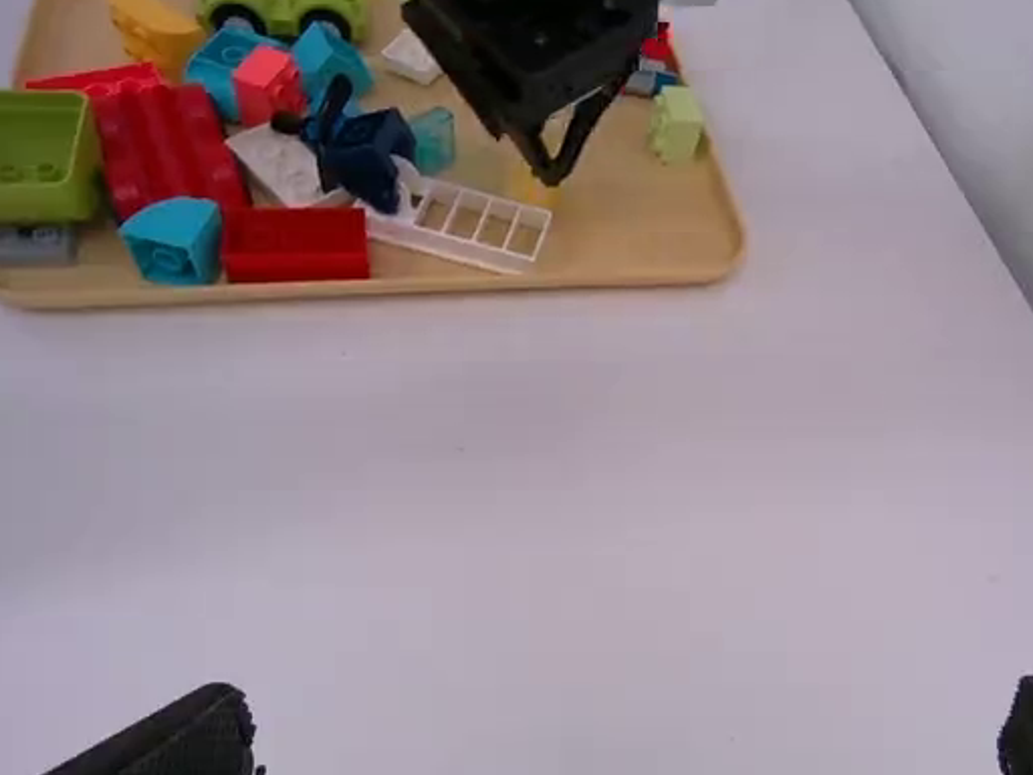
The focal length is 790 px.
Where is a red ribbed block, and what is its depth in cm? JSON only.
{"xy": [168, 150], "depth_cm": 38.1}
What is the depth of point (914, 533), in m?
0.377
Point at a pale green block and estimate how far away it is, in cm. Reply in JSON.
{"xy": [676, 124], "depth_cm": 46.2}
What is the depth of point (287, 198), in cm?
39.5
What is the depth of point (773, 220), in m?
0.477
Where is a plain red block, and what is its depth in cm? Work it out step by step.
Pixel: (295, 245)
Edge pixels: (222, 245), (368, 245)
Size in the image = 368 − 222 = 146 px
Physical size ≈ 6.5 cm
Depth = focal length × physical size ÷ size in the image = 790 × 6.5 ÷ 146 = 35.2 cm
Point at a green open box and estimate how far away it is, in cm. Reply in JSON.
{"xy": [39, 156], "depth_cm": 36.6}
